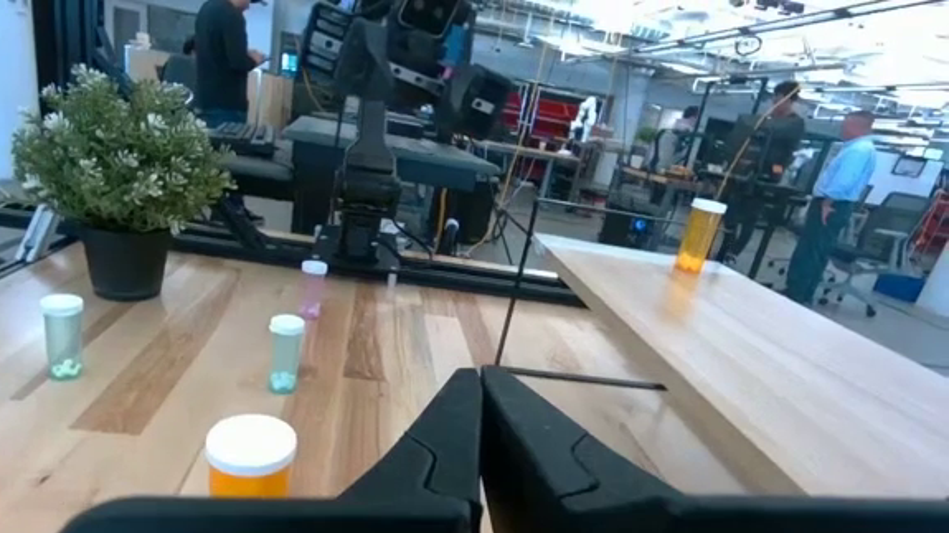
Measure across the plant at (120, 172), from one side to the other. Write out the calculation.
Real span ≈ 14.3 cm
Opposite edges: (108, 230), (139, 83)
Span in the image = sqrt((139 - 108)^2 + (230 - 83)^2) = 150 px
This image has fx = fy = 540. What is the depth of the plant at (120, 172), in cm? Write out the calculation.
Distance from the camera = focal length * real span / span in the image = 540 * 14.3 / 150 = 51.5 cm
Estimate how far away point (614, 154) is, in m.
4.190
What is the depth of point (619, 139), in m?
4.271
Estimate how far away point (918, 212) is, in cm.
394.1
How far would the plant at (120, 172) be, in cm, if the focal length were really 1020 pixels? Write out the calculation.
Distance from the camera = focal length * real span / span in the image = 1020 * 14.3 / 150 = 97.2 cm
